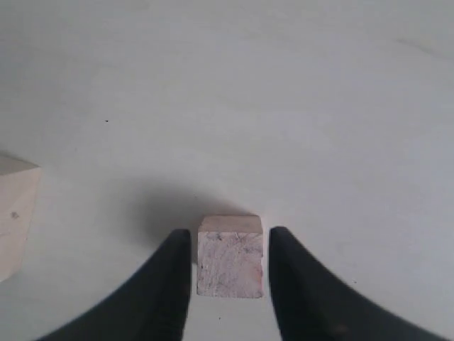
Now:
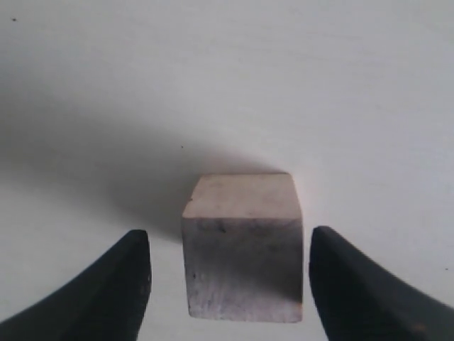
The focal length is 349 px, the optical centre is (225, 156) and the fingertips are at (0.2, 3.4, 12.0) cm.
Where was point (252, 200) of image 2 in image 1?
[236, 226]
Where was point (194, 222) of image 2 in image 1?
[205, 234]
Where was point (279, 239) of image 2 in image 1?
[250, 244]
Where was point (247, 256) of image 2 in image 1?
[233, 255]
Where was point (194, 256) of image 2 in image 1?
[203, 255]
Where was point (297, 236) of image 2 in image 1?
[260, 243]
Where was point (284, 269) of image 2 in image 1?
[252, 263]
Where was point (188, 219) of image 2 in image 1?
[201, 232]
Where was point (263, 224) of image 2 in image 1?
[242, 235]
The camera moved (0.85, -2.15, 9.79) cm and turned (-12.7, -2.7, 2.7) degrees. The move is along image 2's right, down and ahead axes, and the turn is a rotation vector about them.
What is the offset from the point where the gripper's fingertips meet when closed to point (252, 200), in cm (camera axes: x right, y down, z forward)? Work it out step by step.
Same point in image 1: (236, 226)
Lens distortion: small
With the camera's turn undone = (236, 226) rotated by (12.7, 2.7, -2.7) degrees = (254, 147)
Parallax in y = 147 - 200 = -53 px
Pixels from centre = 147 - 156 = -9 px
Depth = (focal length × move down - pixels from centre × move ahead) / parallax = (349 × (-2.15) - (-9) × 9.79) / (-53) = (-750.35 - (-88.11)) / (-53) = -662.24 / (-53) = 12.5 cm
Right of the camera = (x - centre x) × depth / focal length = (252 - 225) × 12.5 / 349 = 1.0 cm
Down from the camera = (y - centre y) × depth / focal length = (200 - 156) × 12.5 / 349 = 1.6 cm
From the fingertips = (right, down, depth) - fingertips = (1.0, 1.6, 12.5) - (0.2, 3.4, 12.0) = (0.8, -1.8, 0.5) cm
Would closing now pinch that exact spot? maybe
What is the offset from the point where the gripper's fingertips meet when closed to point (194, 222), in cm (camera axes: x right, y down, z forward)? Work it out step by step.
Same point in image 1: (205, 234)
Lens distortion: small
With the camera's turn undone = (205, 234) rotated by (12.7, 2.7, -2.7) degrees = (224, 156)
Parallax in y = 156 - 222 = -66 px
Pixels from centre = 156 - 156 = 0 px
Depth = (focal length × move down - pixels from centre × move ahead) / parallax = (349 × (-2.15) - 0 × 9.79) / (-66) = (-750.35 - 0) / (-66) = -750.35 / (-66) = 11.4 cm
Right of the camera = (x - centre x) × depth / focal length = (194 - 225) × 11.4 / 349 = -1.0 cm
Down from the camera = (y - centre y) × depth / focal length = (222 - 156) × 11.4 / 349 = 2.2 cm
From the fingertips = (right, down, depth) - fingertips = (-1.0, 2.2, 11.4) - (0.2, 3.4, 12.0) = (-1.2, -1.2, -0.6) cm
Would closing now pinch that exact spot? maybe
